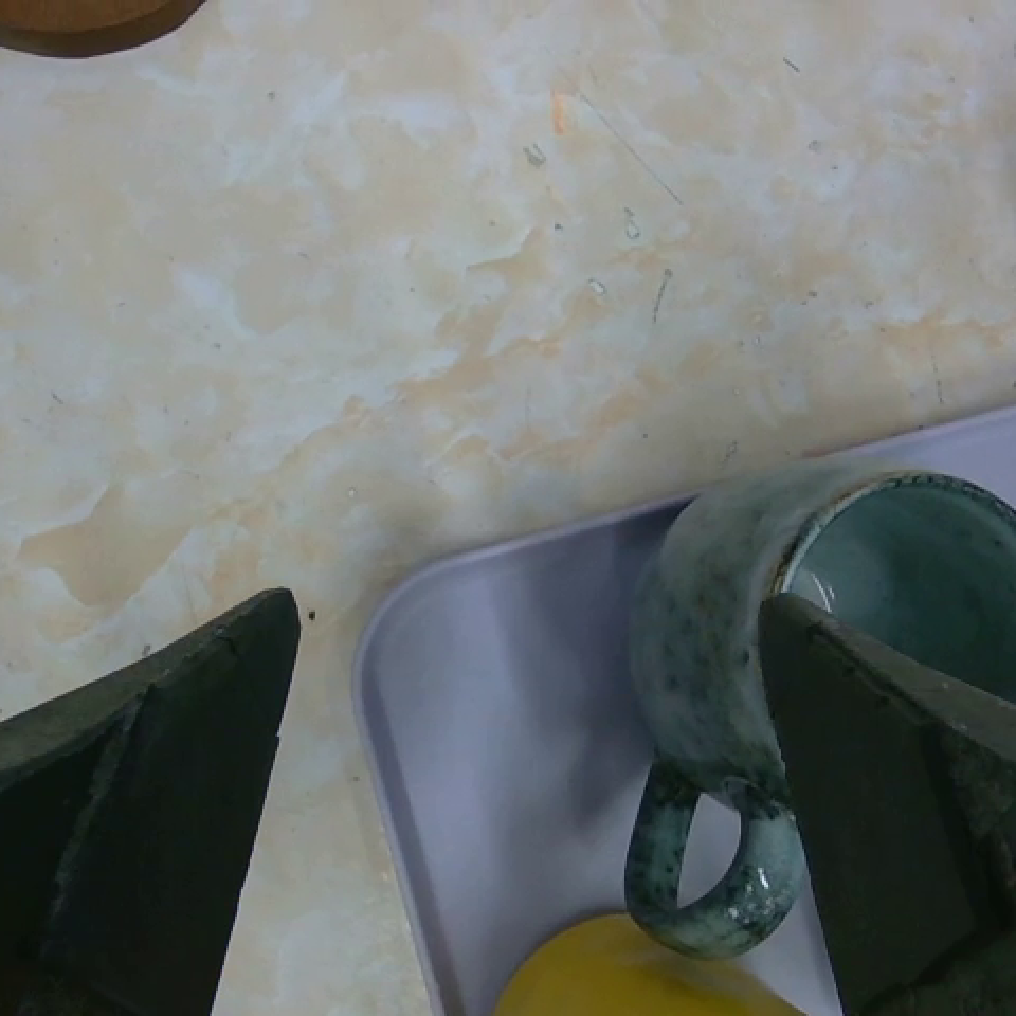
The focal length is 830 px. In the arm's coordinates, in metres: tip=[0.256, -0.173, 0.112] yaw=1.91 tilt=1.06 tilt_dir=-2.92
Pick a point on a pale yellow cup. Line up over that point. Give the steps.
Pale yellow cup: pixel (600, 968)
Spot straight below the gripper: (465, 632)
Error right in the image ≈ 0.031 m
Error up in the image ≈ -0.083 m
Image right, in the arm's axes = (cos(yaw), sin(yaw)) = (cos(1.91), sin(1.91)) = (-0.333, 0.943)
Image up, in the arm's axes = (-sin(yaw), cos(yaw)) = (-0.943, -0.333)
Move = error right × image right + error up × image up = 0.031 × (-0.333, 0.943) + (-0.083) × (-0.943, -0.333) = (0.068, 0.057) m
Goal = tip + move = (0.256, -0.173) + (0.068, 0.057) = (0.324, -0.116) m
Length of the move = √(0.068² + 0.057²) = 0.089 m
Already lined up (within 0.02 m)? 0.089 ≥ 0.02, so no
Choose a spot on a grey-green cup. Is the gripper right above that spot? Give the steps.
Grey-green cup: pixel (915, 555)
Spot straight below the gripper: (465, 632)
Error right in the image ≈ 0.115 m
Error up in the image ≈ 0.020 m
Image right, in the arm's axes = (cos(yaw), sin(yaw)) = (cos(1.91), sin(1.91)) = (-0.333, 0.943)
Image up, in the arm's axes = (-sin(yaw), cos(yaw)) = (-0.943, -0.333)
Move = error right × image right + error up × image up = 0.115 × (-0.333, 0.943) + 0.020 × (-0.943, -0.333) = (-0.057, 0.102) m
Goal = tip + move = (0.256, -0.173) + (-0.057, 0.102) = (0.199, -0.071) m
Length of the move = √((-0.057)² + 0.102²) = 0.117 m
Lined up (within 0.02 m)? 0.117 ≥ 0.02, so no
